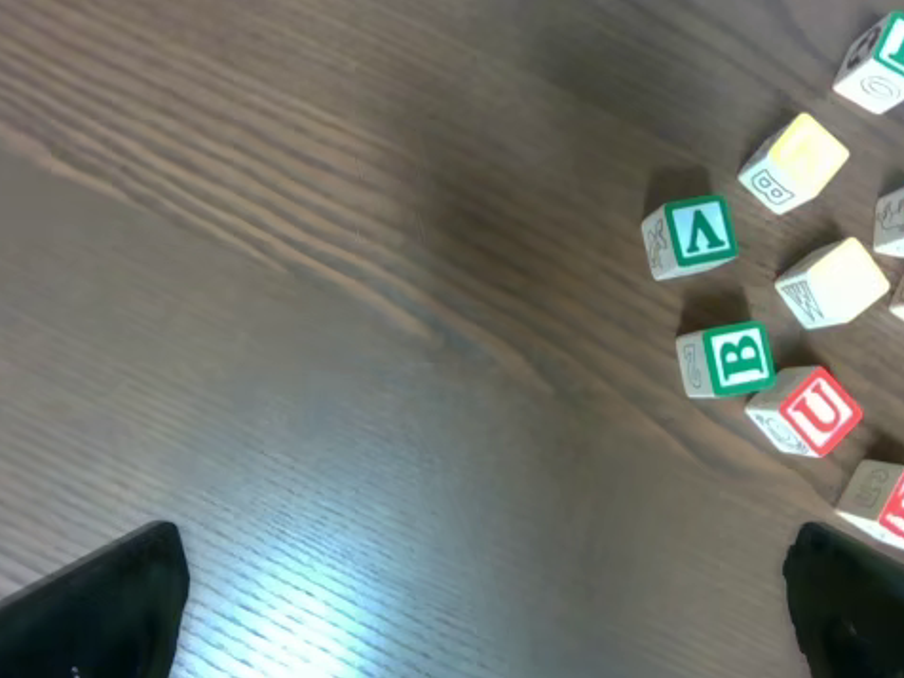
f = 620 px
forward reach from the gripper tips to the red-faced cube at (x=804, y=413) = 16.0 centimeters
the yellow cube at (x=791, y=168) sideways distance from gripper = 14.3 centimeters right
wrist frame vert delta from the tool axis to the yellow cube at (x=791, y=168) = 1.9 centimeters up
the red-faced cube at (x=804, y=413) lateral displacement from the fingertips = 14.4 centimeters right
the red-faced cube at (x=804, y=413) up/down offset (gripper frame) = 7.6 centimeters down
